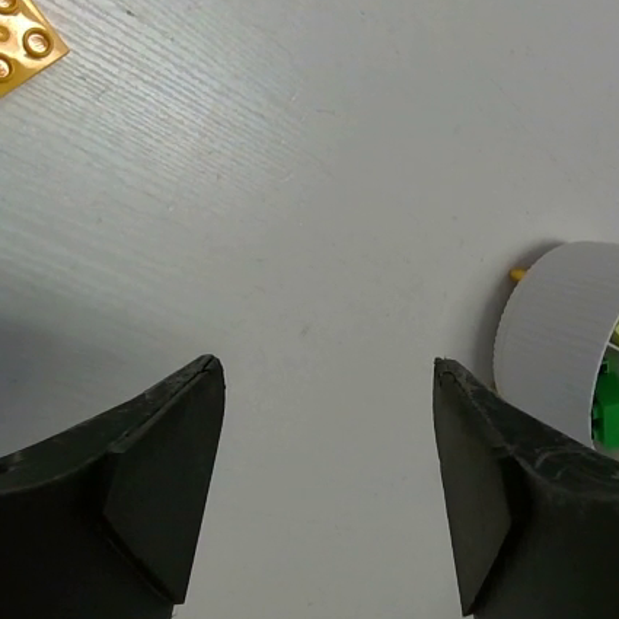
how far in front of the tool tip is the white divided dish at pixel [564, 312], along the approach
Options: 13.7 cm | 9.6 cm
13.7 cm
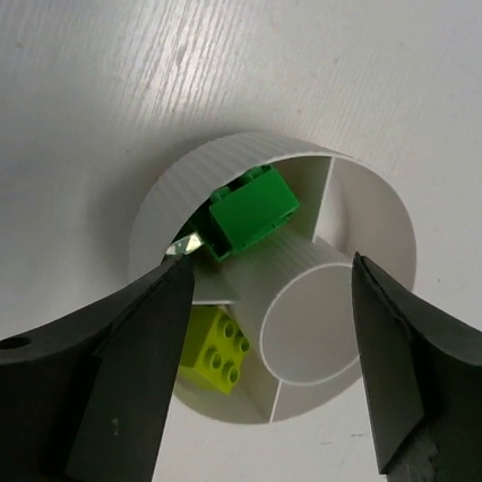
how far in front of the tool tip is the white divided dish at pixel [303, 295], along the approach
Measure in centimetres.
2.2 cm
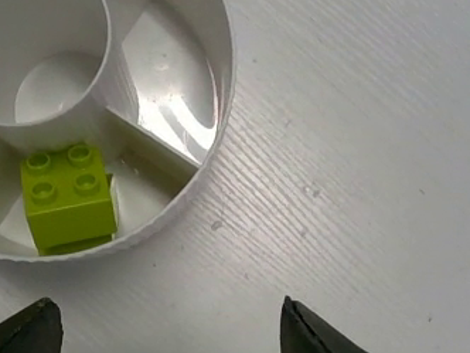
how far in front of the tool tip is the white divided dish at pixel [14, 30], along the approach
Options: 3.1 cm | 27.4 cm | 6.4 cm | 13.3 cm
13.3 cm
